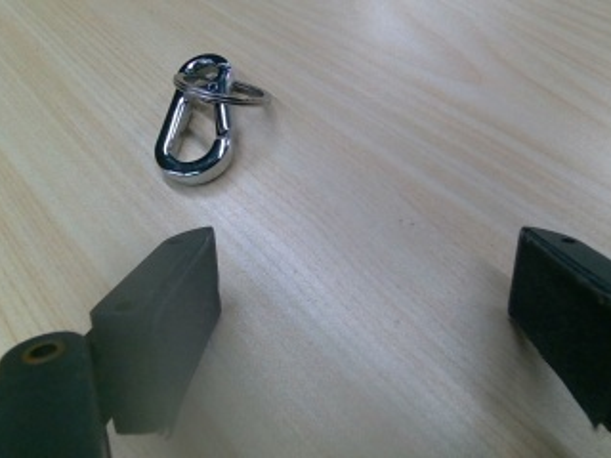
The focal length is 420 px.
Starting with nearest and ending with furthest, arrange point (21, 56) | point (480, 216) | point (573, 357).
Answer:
point (573, 357)
point (480, 216)
point (21, 56)

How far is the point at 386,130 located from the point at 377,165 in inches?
0.57

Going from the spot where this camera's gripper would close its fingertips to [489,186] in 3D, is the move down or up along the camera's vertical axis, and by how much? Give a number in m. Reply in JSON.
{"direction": "up", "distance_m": 0.019}

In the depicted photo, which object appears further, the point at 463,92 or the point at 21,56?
the point at 21,56

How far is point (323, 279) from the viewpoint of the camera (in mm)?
109

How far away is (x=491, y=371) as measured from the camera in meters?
0.10

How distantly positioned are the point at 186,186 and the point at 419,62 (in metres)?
0.09

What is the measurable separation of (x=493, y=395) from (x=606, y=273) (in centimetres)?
4.2

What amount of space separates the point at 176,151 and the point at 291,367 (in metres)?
0.07

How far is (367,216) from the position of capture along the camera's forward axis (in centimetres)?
11.7

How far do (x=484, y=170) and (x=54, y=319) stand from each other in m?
0.12

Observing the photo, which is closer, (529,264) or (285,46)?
(529,264)

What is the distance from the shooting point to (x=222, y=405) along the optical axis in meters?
0.10

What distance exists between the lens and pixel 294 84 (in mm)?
145

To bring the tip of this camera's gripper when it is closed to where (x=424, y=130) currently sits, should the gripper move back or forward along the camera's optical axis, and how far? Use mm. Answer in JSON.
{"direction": "forward", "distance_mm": 20}

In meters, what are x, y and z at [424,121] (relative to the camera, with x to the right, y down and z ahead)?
(0.039, -0.035, 0.134)

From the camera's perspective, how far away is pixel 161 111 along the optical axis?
141 mm

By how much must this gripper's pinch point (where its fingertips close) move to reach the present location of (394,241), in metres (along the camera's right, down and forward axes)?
(0.009, -0.003, 0.001)

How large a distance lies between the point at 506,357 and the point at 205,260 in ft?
0.24

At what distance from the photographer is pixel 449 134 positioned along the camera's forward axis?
0.13 m

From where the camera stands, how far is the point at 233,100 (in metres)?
0.13

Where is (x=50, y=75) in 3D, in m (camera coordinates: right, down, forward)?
(-0.091, -0.055, 0.153)

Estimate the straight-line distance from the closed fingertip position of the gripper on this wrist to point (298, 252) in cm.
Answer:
1.7

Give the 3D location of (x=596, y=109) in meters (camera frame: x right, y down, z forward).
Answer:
(0.097, -0.040, 0.132)

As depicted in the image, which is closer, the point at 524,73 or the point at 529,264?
the point at 529,264

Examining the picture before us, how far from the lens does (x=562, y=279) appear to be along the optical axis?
7.0 cm

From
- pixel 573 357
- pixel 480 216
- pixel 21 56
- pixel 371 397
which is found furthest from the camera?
pixel 21 56
